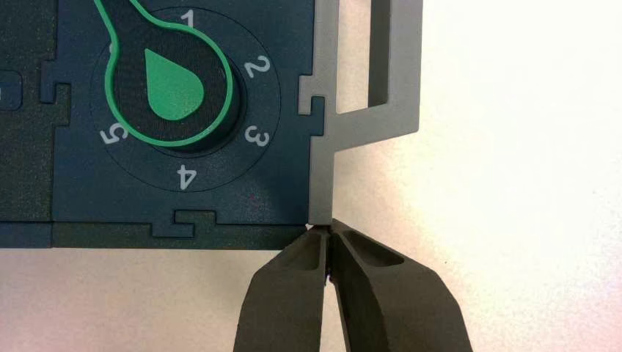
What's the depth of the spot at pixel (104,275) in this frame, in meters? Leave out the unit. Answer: 0.204
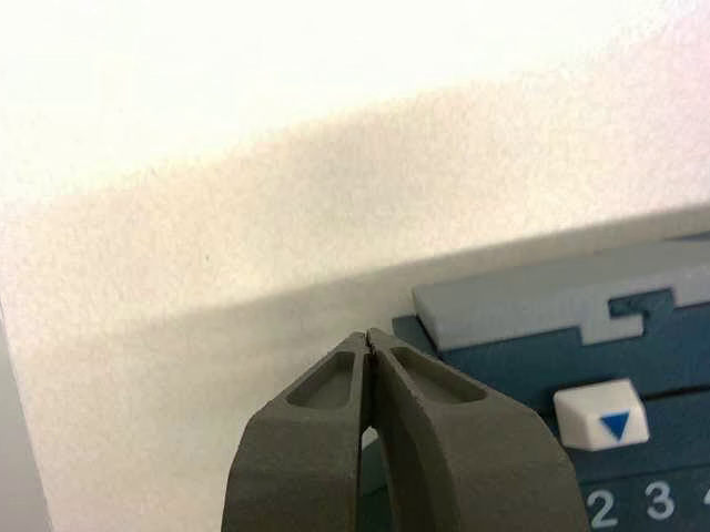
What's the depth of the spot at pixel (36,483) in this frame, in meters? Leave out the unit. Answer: 0.225
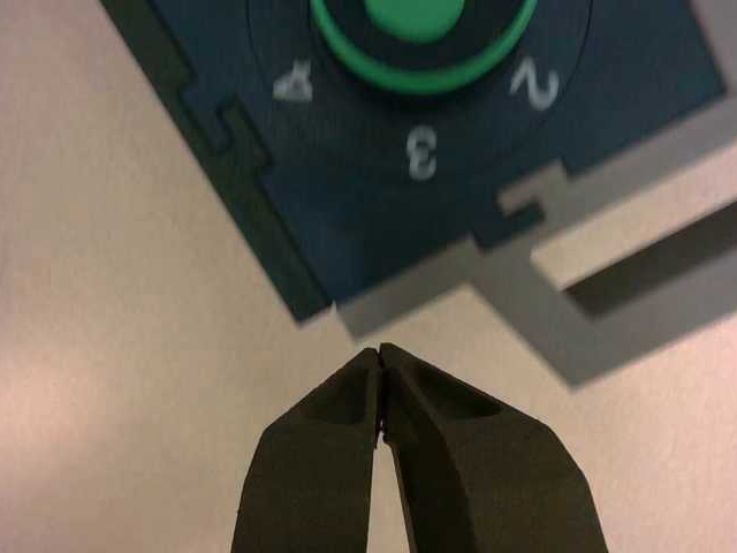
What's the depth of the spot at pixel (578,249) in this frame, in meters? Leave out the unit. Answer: 0.200
